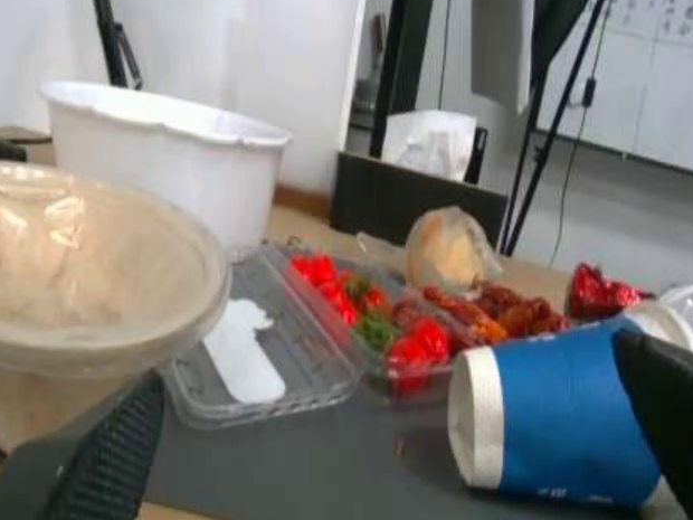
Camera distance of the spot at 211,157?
43.4 cm from the camera.
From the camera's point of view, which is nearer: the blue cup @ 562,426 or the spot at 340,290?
Looks like the blue cup @ 562,426.
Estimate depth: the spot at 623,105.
Its depth is about 253.1 cm.
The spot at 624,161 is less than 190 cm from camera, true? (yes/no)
No.
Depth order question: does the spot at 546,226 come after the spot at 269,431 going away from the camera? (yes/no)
Yes.
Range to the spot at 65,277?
Approximately 31.2 cm.
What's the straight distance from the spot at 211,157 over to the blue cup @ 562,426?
approx 29.7 cm
